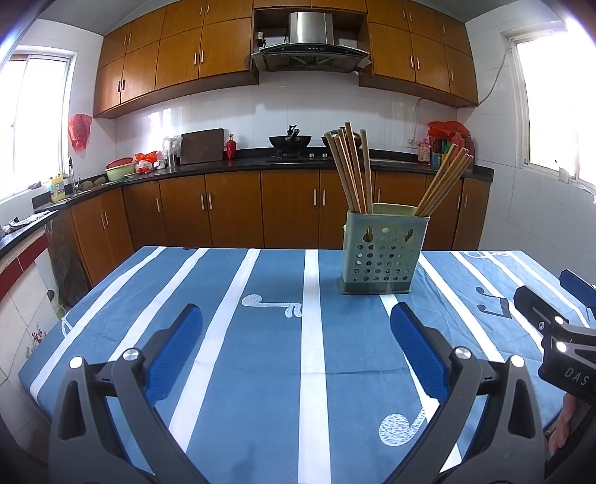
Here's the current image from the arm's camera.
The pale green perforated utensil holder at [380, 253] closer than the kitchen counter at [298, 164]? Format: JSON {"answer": true}
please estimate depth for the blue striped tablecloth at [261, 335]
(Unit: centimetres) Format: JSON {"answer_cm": 29.0}
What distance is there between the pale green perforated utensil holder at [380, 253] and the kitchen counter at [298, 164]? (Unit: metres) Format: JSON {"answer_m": 1.170}
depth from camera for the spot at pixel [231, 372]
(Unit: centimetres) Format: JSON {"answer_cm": 23.0}
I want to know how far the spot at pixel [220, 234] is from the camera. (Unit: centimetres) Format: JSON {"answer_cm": 156.3}
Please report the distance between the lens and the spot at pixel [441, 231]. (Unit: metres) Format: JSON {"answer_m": 1.586}
